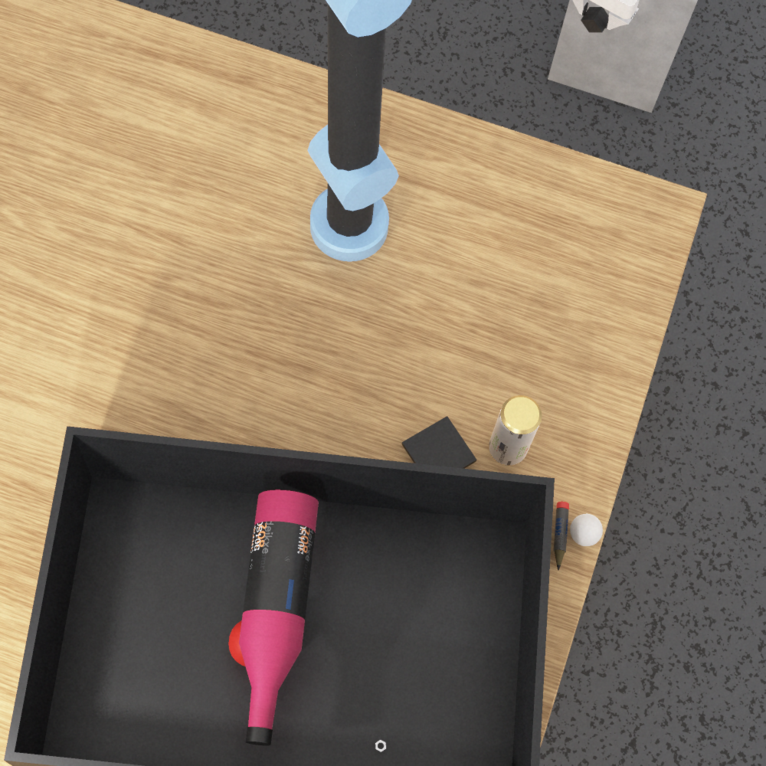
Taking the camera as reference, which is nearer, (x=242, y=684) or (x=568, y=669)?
(x=242, y=684)

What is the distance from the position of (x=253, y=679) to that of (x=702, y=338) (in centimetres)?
137.4

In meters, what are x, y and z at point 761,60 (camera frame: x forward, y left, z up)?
(3.014, -0.790, 0.672)

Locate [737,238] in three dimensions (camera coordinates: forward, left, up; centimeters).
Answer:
(285.5, -70.0, 28.5)

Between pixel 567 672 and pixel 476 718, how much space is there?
0.729 metres

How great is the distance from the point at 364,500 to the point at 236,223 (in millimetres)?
459

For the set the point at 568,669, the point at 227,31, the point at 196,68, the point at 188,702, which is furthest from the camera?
the point at 227,31

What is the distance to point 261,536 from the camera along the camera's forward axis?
1766 mm

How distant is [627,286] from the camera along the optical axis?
2065mm

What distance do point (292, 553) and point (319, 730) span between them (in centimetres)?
23.7

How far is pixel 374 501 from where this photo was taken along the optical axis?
6.228 feet

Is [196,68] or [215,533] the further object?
[196,68]

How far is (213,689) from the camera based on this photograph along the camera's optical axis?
5.977 ft

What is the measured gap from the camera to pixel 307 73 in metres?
2.170

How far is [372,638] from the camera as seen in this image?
1856mm

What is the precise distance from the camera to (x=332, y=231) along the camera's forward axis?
80.09 inches

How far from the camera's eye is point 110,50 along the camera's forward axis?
2167mm
